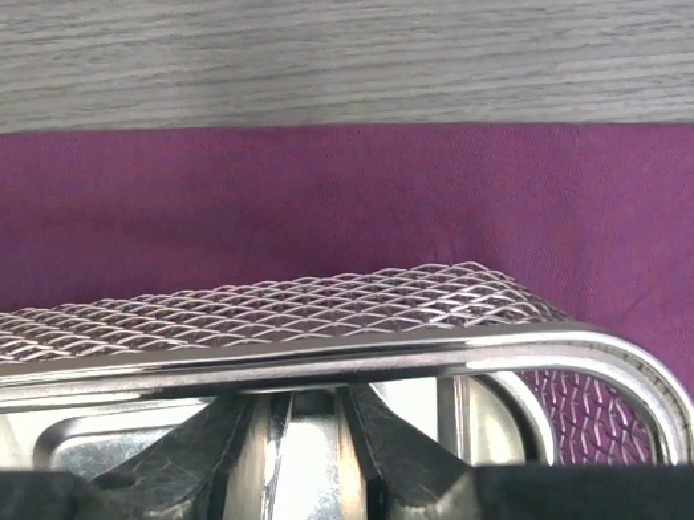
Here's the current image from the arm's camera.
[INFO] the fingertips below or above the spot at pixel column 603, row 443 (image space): above
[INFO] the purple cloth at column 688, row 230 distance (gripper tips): 107 mm
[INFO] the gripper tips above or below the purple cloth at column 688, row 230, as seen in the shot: below
